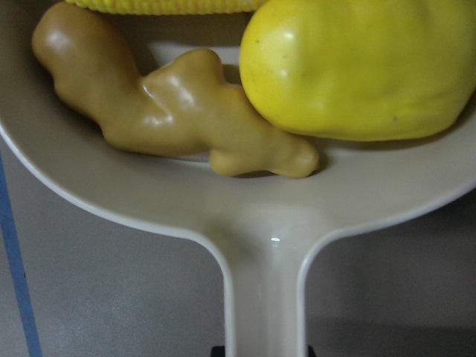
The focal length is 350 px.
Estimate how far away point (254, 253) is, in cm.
14.4
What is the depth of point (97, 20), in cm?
14.4
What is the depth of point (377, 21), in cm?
11.7
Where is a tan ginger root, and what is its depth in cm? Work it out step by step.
Location: (177, 111)
Opposite edges: (37, 57), (315, 149)
Apparent size = sqrt((315 - 37)^2 + (149 - 57)^2) = 293 px
Actual size ≈ 12.6 cm
Depth = focal length * actual size / apparent size = 350 * 12.6 / 293 = 15.1 cm
